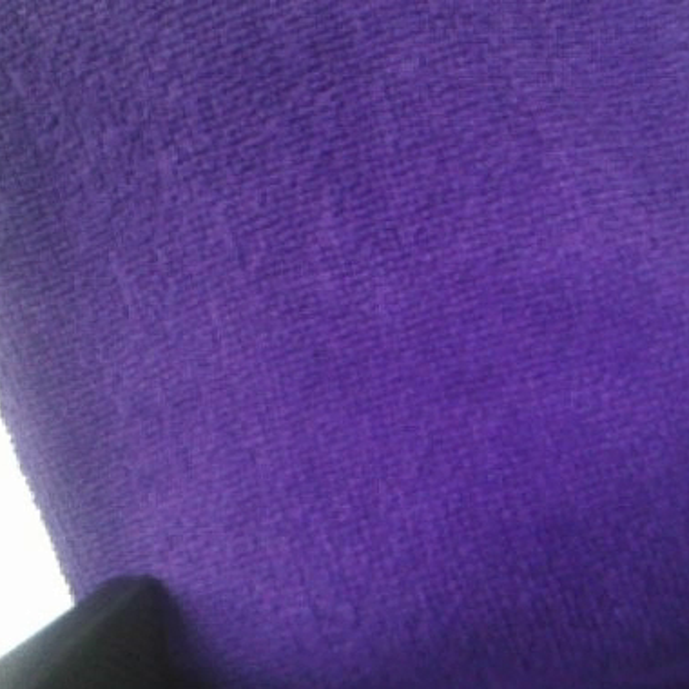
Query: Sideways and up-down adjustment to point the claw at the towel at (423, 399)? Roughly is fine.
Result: Move 4 millimeters left and 34 millimeters up to align with the towel.
